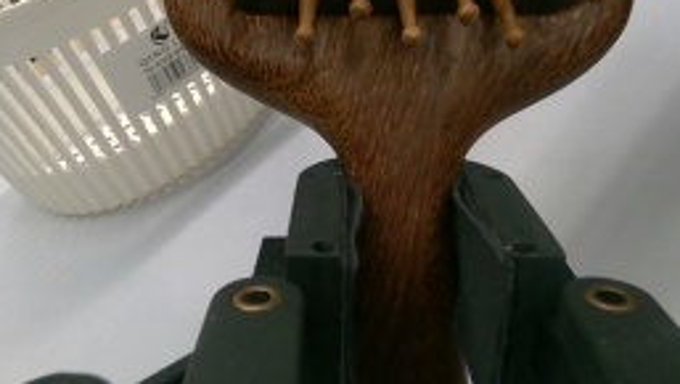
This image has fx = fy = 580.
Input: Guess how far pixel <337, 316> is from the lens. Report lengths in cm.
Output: 7.5
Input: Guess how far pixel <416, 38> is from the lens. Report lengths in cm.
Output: 8.3
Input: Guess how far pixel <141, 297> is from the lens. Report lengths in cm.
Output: 22.2
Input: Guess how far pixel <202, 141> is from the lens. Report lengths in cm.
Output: 26.2
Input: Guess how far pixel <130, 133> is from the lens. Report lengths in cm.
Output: 24.0
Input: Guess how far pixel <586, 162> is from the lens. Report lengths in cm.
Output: 21.3
